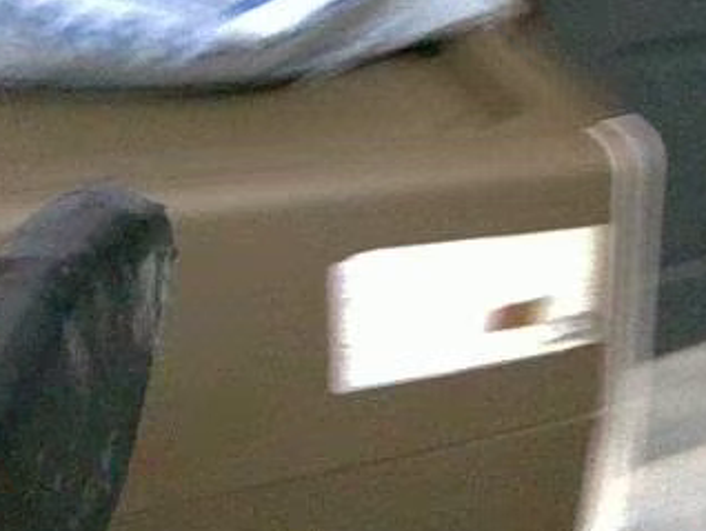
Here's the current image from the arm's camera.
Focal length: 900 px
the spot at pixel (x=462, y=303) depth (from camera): 32.7 centimetres.
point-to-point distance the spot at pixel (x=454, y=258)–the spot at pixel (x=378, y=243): 3.0 centimetres.
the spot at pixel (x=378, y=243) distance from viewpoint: 30.8 centimetres.
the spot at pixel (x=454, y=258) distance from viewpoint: 31.9 centimetres.
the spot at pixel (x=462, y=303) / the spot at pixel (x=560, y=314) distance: 4.3 centimetres.
